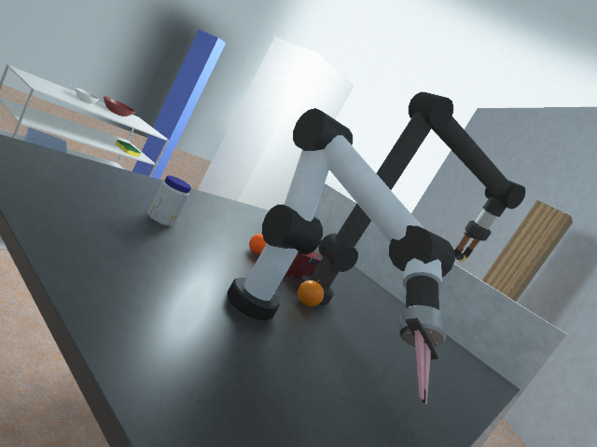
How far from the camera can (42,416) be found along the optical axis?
3.883 ft

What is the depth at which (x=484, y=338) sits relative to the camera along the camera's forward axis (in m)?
1.462

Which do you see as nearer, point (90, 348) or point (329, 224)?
point (90, 348)

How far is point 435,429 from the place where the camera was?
817 millimetres

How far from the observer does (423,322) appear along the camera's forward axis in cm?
64.4

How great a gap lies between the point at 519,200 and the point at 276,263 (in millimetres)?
841

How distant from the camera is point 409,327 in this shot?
64.0 centimetres

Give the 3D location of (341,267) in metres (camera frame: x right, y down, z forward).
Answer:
(0.113, 0.116, 1.110)

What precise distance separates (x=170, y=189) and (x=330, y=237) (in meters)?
0.432

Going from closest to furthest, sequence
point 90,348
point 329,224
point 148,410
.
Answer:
point 148,410
point 90,348
point 329,224

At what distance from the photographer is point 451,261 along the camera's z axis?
77.7cm

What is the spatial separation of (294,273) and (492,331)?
74.8cm

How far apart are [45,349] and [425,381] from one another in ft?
4.352

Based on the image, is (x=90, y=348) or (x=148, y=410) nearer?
(x=148, y=410)

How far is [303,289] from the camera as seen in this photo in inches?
41.05

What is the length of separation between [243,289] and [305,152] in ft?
0.992

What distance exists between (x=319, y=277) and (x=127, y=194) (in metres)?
0.560

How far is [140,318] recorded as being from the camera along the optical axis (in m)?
0.641

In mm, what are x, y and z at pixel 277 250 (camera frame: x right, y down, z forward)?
(-42, 53, 833)

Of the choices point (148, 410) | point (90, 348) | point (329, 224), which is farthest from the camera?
point (329, 224)

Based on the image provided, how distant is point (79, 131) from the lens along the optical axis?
1916mm

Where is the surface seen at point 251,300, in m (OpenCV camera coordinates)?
(-0.093, 0.152, 0.831)
